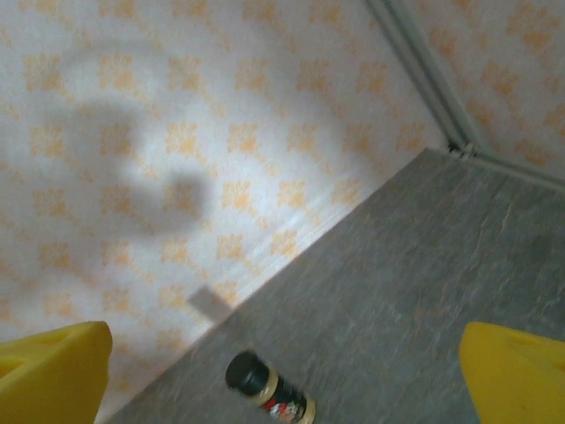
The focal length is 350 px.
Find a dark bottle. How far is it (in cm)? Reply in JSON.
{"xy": [265, 389], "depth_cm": 33.8}
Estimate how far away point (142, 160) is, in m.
0.528
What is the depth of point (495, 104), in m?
0.467
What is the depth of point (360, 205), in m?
0.609
